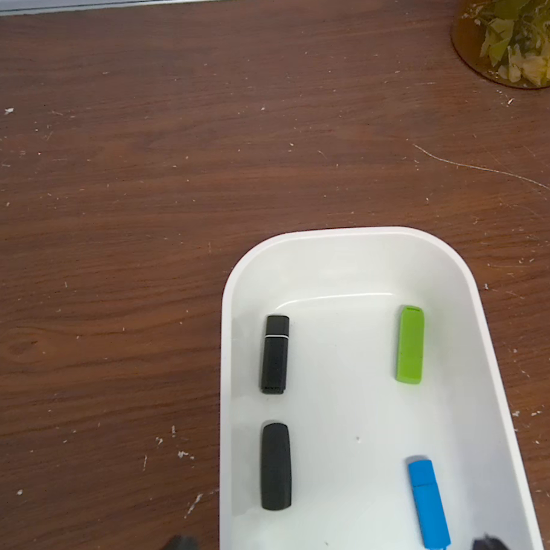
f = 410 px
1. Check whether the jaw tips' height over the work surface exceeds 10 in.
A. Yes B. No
B.
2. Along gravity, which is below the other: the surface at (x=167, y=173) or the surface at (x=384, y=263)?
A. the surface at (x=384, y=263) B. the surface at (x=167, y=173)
B.
